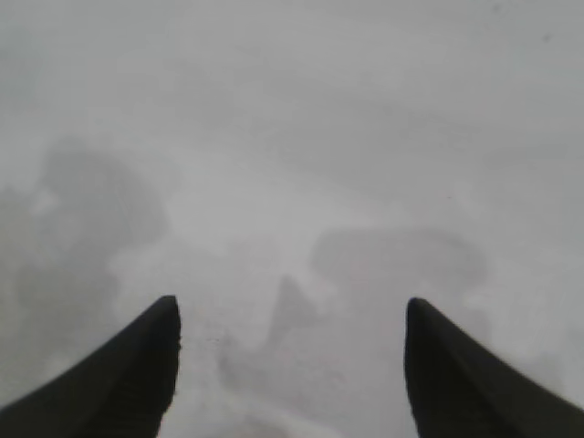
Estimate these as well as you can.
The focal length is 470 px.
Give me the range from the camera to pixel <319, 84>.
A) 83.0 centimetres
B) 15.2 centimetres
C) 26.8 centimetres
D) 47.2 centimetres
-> C
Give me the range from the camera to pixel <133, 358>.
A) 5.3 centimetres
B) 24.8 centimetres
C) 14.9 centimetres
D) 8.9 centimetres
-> D
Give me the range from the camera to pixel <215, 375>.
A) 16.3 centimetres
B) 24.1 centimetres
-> B
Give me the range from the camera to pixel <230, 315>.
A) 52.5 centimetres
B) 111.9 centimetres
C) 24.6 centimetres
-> C
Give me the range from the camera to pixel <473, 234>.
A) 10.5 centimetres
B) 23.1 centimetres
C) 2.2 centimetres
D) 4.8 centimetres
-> B
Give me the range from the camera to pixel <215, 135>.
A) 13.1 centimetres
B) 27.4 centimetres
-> B
